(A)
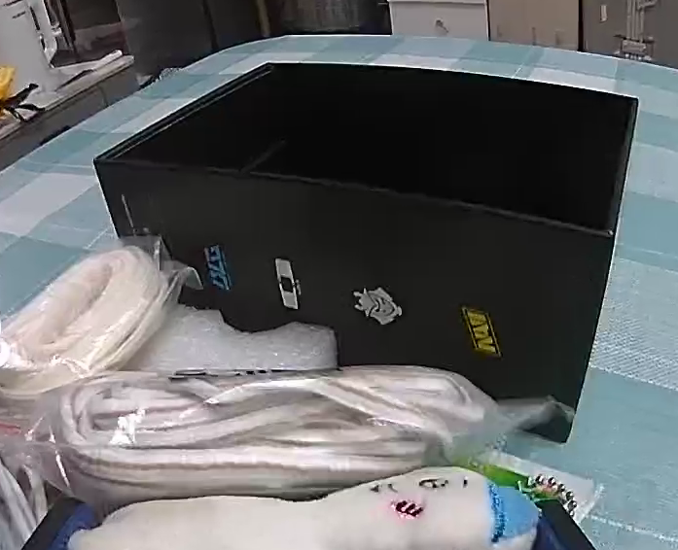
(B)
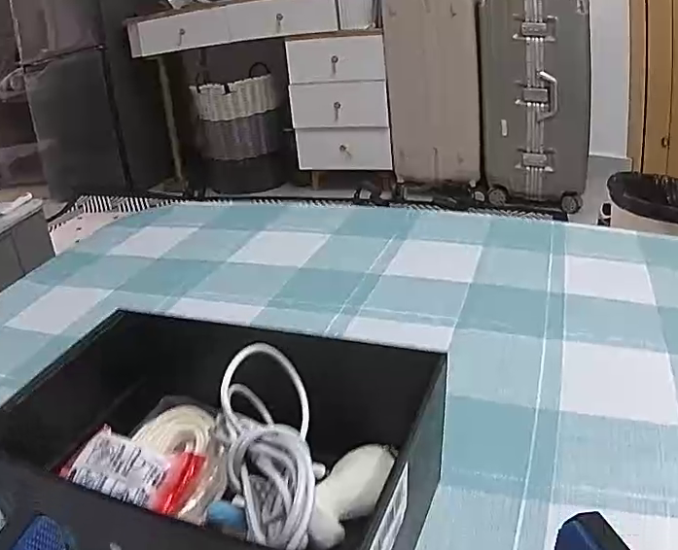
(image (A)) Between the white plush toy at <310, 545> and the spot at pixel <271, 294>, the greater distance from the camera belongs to the spot at pixel <271, 294>.
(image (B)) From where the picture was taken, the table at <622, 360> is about thirty-five centimetres away.
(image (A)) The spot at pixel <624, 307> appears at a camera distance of twenty-two centimetres.
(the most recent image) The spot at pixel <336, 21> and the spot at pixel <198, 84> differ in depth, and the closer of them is the spot at pixel <336, 21>.
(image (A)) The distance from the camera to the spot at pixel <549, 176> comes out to twenty-four centimetres.
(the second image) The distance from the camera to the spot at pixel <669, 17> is one hundred eighty-four centimetres.
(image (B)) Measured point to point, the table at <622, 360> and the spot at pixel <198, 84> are two hundred thirty centimetres apart.
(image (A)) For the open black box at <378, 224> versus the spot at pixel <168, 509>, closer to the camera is the spot at pixel <168, 509>.
